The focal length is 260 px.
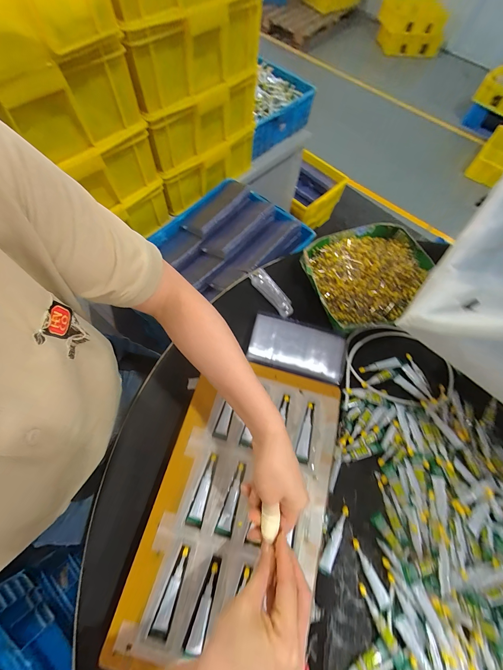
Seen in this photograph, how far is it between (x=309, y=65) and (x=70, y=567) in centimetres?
270.6

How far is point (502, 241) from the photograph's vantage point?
0.357m

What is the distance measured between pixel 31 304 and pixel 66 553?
3.273 feet

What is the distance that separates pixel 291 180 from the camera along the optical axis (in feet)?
3.769

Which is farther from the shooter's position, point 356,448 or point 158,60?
point 158,60

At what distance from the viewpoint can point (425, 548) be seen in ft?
1.183

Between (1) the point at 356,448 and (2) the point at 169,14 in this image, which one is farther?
(2) the point at 169,14

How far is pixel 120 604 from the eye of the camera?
0.308 metres

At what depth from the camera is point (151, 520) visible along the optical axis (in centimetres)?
33.8

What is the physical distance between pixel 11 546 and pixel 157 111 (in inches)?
30.17

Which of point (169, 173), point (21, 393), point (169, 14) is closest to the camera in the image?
point (21, 393)

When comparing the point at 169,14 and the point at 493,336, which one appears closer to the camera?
the point at 493,336

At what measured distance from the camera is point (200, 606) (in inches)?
12.17

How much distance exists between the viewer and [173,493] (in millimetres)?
350

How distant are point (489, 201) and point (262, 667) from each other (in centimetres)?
66.9

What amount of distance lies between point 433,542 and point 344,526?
12.4 centimetres

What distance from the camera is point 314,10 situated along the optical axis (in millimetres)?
1344

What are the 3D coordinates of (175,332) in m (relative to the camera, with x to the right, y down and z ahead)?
(-0.090, -0.003, 0.305)

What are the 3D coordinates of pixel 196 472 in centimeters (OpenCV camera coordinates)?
(-7.7, 19.3, 36.2)

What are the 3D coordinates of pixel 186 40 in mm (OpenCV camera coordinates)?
(-127, -571, 499)

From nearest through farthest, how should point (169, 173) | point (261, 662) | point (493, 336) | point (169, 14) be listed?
point (261, 662) → point (493, 336) → point (169, 14) → point (169, 173)

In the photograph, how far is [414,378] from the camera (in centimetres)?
46.2

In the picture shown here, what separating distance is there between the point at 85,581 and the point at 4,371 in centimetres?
34.9
